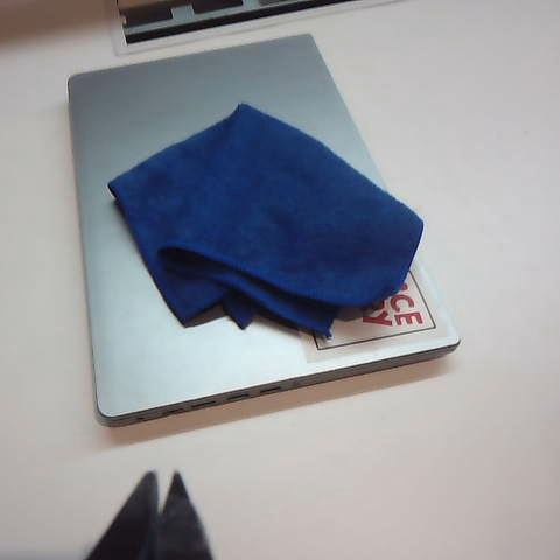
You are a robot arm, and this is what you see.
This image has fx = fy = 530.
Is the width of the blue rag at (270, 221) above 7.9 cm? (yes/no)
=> yes
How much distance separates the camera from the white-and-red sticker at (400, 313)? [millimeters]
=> 338 mm
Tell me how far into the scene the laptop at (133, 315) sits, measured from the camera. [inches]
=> 13.7 in
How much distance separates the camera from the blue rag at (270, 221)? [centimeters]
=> 34.6 cm
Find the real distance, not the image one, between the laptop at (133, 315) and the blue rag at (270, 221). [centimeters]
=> 10.9 cm
